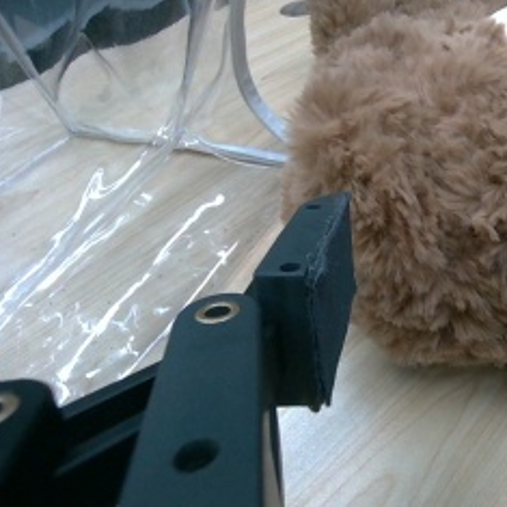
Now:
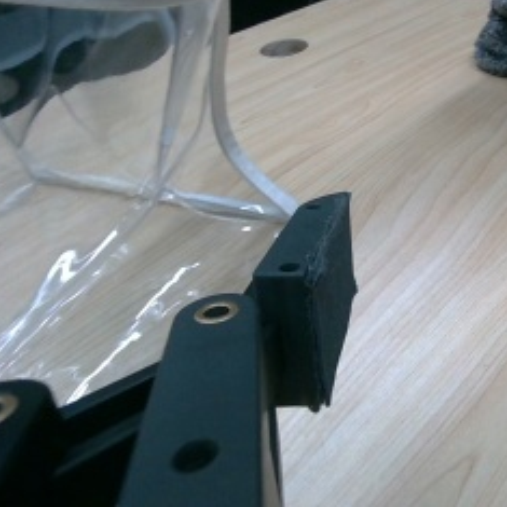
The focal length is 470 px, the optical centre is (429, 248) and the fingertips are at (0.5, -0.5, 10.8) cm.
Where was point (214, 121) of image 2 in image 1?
[237, 78]
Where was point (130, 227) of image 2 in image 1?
[157, 175]
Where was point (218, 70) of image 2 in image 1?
[238, 28]
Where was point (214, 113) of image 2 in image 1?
[236, 69]
